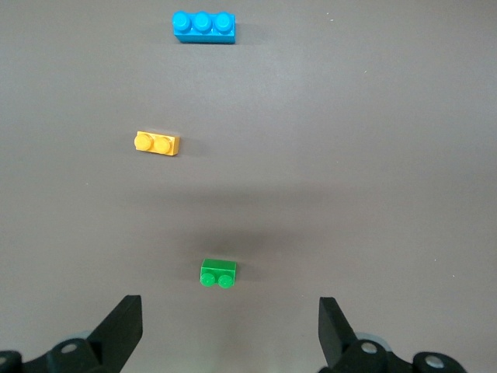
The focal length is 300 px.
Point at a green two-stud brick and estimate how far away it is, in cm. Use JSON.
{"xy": [218, 273], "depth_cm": 55.2}
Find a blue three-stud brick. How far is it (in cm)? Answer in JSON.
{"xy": [203, 26], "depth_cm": 45.4}
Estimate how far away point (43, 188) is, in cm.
55.5
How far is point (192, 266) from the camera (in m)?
0.591
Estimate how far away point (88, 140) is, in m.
0.535
